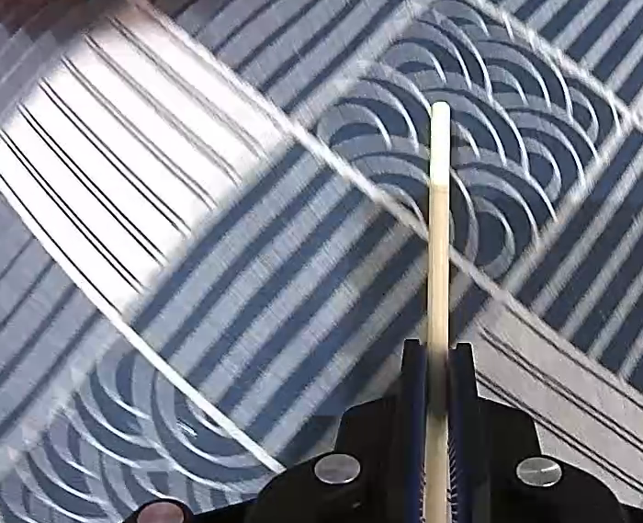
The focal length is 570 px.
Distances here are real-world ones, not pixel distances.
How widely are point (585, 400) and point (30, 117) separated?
0.193m

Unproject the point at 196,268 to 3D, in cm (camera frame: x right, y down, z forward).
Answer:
(-3.5, 0.2, 15.6)

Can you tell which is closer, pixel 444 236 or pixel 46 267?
pixel 444 236

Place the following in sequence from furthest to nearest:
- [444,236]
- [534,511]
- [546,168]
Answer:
[546,168]
[444,236]
[534,511]

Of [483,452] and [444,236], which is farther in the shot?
[444,236]

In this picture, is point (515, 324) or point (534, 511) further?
point (515, 324)

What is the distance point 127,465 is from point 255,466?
3.7 centimetres

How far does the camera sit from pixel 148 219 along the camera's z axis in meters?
0.159

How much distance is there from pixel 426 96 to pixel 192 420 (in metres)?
0.115

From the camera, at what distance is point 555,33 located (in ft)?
0.540

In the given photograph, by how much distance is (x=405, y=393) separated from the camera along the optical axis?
0.102 metres

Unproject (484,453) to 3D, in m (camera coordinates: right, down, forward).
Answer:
(0.024, 0.030, 0.081)

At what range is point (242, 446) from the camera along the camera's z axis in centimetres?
14.6

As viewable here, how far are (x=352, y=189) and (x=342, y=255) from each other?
0.062 ft

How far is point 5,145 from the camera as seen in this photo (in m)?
0.166

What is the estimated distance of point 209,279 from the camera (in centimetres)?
15.5

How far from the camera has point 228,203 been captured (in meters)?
0.159

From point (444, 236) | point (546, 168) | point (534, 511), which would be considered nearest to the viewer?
point (534, 511)

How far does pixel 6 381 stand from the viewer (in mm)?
152

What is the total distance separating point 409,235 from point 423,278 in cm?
1.2

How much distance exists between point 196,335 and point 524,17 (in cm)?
14.3

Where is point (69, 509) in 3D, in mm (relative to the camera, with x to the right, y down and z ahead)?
(-77, 73, 144)

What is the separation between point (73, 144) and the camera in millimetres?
165
